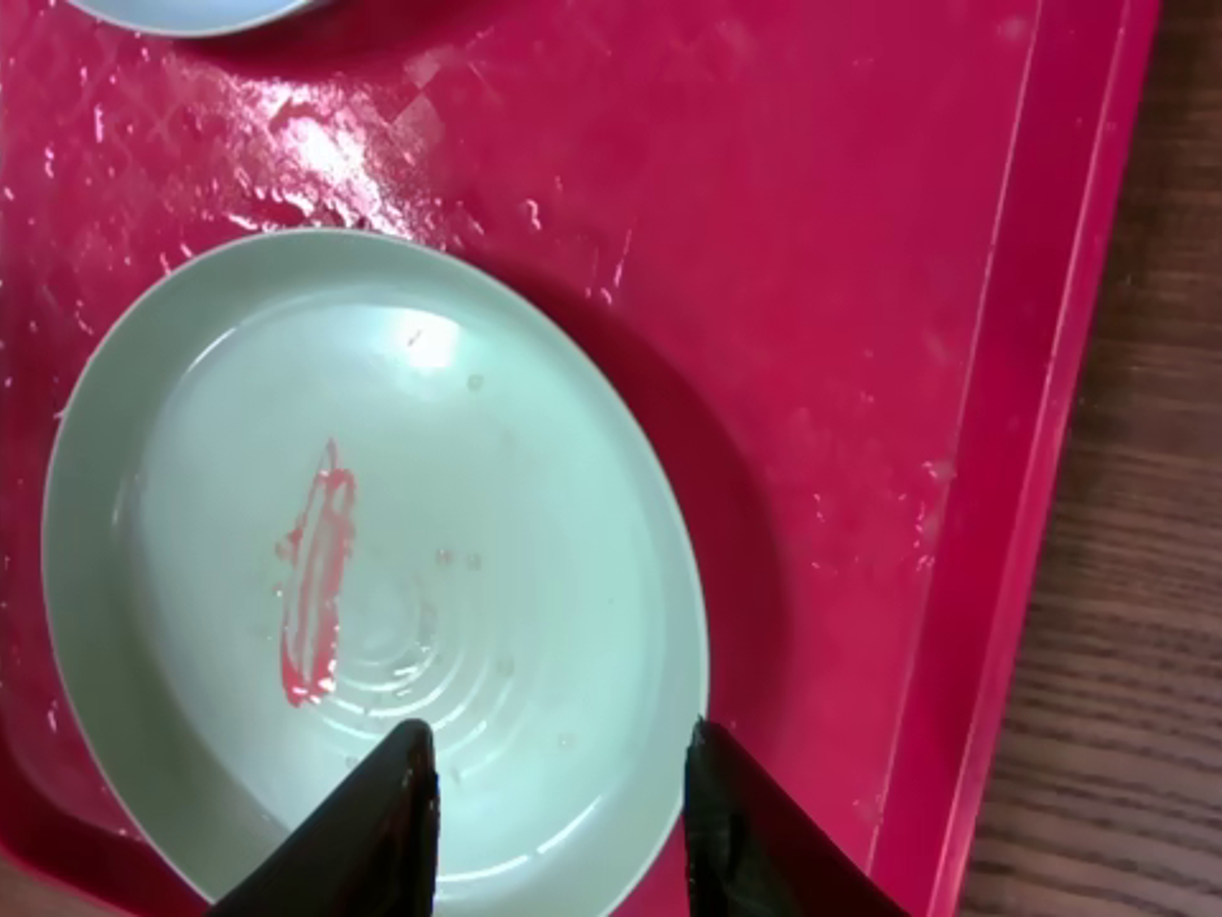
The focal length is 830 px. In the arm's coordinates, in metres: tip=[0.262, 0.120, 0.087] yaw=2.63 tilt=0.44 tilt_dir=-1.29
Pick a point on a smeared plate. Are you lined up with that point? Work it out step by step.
Smeared plate: at (378, 551)
Going straight down, the gripper lands at: (693, 570)
Offset right in the image ≈ -0.083 m
Offset up in the image ≈ -0.004 m
Image right, in the arm's axes = (cos(yaw), sin(yaw)) = (cos(2.63), sin(2.63)) = (-0.872, 0.490)
Image up, in the arm's axes = (-sin(yaw), cos(yaw)) = (-0.490, -0.872)
Move = offset right × image right + offset up × image up = -0.083 × (-0.872, 0.490) + (-0.004) × (-0.490, -0.872) = (0.074, -0.037) m
Goal = tip + move = (0.262, 0.120) + (0.074, -0.037) = (0.336, 0.083) m
Length of the move = √(0.074² + (-0.037)²) = 0.083 m
Lined up (within 0.02 m)? 0.083 ≥ 0.02, so no
